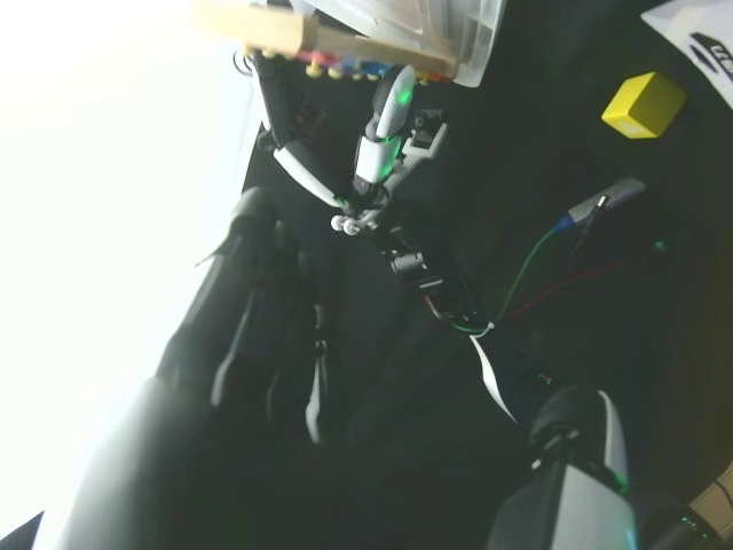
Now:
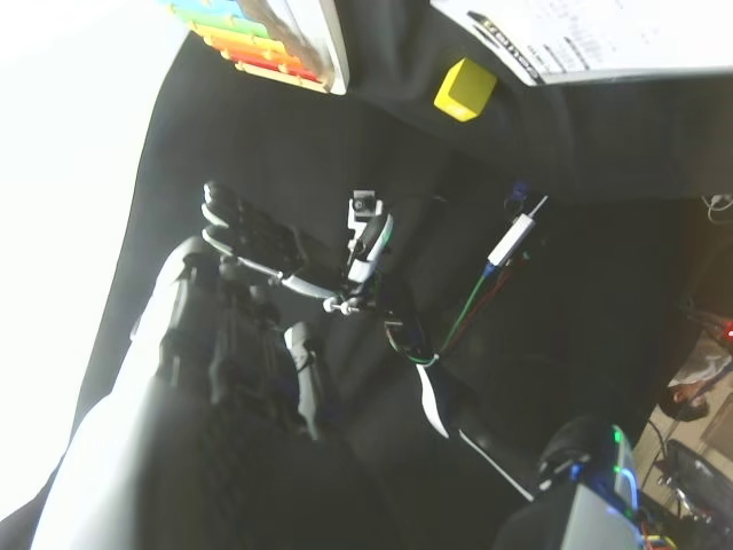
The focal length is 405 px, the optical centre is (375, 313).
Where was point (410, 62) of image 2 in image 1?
[581, 68]
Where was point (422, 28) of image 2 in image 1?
[618, 36]
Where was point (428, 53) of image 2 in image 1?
[610, 62]
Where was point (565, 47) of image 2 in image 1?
out of view
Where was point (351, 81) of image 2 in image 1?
[487, 72]
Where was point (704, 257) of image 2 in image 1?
out of view
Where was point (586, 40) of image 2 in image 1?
out of view
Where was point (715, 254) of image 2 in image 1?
out of view
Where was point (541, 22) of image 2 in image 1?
out of view
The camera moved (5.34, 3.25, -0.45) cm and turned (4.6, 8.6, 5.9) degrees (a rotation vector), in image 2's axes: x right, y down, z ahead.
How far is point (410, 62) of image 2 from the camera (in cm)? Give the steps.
In image 1: (581, 68)
Lens distortion: too large to triangulate
Estimated depth ≈ 28.1 cm
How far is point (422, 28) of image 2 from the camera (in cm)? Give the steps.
In image 1: (618, 36)
Lens distortion: too large to triangulate
Estimated depth ≈ 23.2 cm
